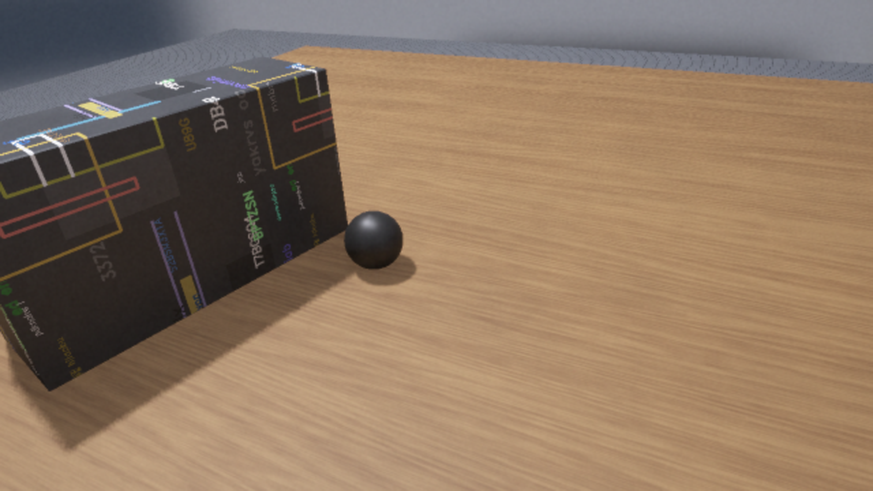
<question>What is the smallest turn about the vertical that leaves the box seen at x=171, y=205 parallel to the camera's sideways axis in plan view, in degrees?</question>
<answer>50</answer>
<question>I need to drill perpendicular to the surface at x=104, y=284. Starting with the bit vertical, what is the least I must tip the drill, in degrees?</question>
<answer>90</answer>
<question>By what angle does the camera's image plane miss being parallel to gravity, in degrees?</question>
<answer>31</answer>
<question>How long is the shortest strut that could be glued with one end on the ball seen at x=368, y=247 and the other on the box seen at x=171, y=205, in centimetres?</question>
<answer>3.3</answer>
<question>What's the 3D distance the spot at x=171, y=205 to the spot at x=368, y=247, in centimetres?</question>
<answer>11.7</answer>
